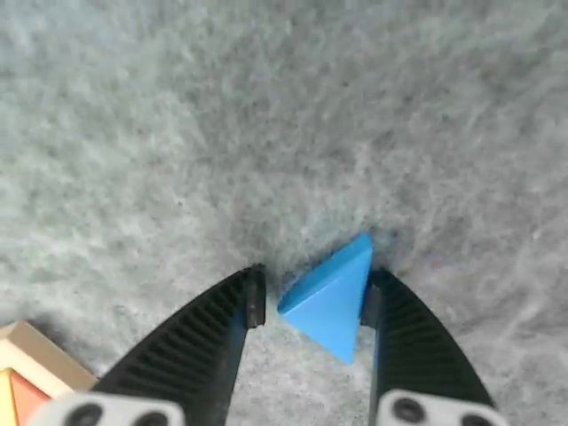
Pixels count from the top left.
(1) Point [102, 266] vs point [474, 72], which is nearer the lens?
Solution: That's point [474, 72].
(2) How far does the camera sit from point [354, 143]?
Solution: I'd estimate 9.3 centimeters.
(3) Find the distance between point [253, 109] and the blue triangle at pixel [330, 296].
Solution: Best guess: 5.4 centimeters.
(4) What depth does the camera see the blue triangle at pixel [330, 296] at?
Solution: Around 11.1 centimeters.
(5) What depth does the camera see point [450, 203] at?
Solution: Somewhere near 10.1 centimeters.
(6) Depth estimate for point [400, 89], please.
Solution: Estimated at 8.7 centimeters.
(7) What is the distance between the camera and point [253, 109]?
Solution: 8.9 centimeters from the camera.
